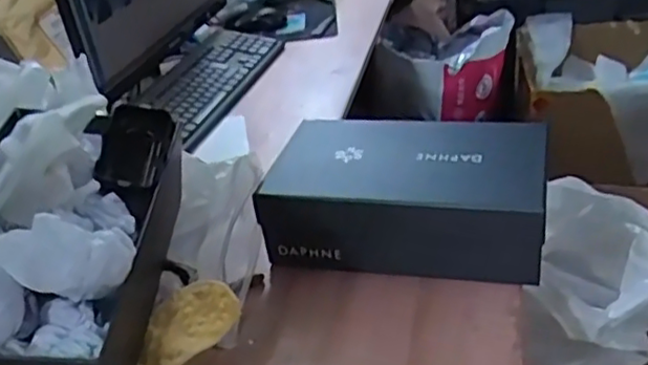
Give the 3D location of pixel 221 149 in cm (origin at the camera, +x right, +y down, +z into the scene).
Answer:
(-15.0, -4.8, 100.0)

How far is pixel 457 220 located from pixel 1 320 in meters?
0.40

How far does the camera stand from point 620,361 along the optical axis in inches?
33.71

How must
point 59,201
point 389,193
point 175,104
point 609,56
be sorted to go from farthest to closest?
point 609,56, point 175,104, point 389,193, point 59,201

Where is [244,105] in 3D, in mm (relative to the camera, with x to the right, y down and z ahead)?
(-130, -126, 1116)

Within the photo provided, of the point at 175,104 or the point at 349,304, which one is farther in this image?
the point at 175,104

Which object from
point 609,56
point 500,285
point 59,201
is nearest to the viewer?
point 59,201

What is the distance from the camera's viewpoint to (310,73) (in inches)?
49.67

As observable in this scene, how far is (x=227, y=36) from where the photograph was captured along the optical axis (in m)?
1.31

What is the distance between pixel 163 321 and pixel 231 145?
49.7 centimetres

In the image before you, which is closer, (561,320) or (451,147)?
(451,147)

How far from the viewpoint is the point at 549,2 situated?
6.226ft

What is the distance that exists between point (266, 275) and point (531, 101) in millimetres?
1060

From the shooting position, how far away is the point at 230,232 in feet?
2.38

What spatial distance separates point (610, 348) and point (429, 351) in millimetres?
310

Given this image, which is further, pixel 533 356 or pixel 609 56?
pixel 609 56

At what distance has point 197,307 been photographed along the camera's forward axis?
1.812 ft

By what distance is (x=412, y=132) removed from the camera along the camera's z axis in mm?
785

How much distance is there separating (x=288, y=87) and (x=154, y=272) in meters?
0.67

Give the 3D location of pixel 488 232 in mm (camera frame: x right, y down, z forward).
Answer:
(156, 47, 646)

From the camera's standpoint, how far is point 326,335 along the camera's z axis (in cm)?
65.7

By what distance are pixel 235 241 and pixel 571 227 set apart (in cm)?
49.9

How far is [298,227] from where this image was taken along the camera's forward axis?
71.8 centimetres
